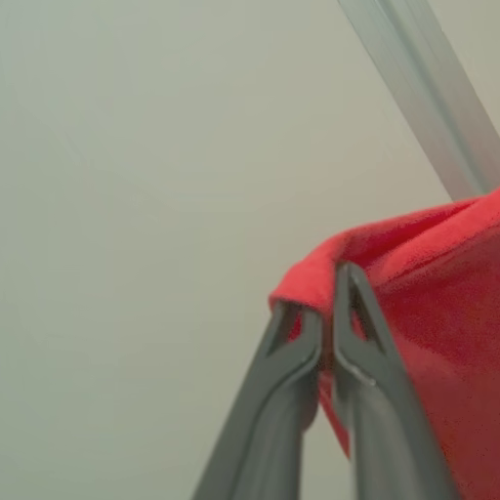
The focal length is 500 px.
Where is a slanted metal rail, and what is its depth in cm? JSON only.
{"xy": [408, 54], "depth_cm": 37.5}
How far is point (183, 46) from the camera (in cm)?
34.3
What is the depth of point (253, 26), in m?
0.352
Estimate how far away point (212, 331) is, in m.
0.373
